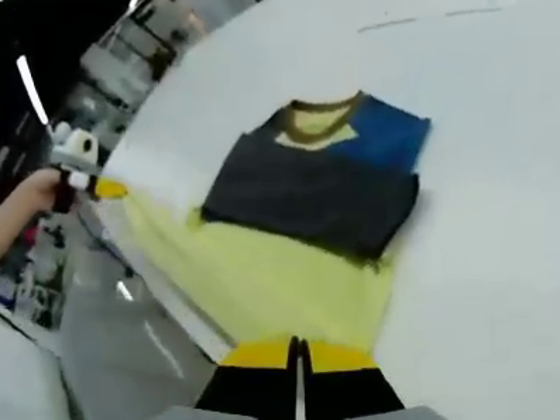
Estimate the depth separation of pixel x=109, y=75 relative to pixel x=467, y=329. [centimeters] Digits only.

501.4

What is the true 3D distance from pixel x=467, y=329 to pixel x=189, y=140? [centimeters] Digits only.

70.7

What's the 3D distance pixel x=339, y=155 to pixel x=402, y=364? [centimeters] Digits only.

22.9

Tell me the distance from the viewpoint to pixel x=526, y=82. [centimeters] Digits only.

21.3

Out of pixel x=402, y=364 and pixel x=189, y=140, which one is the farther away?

pixel x=189, y=140

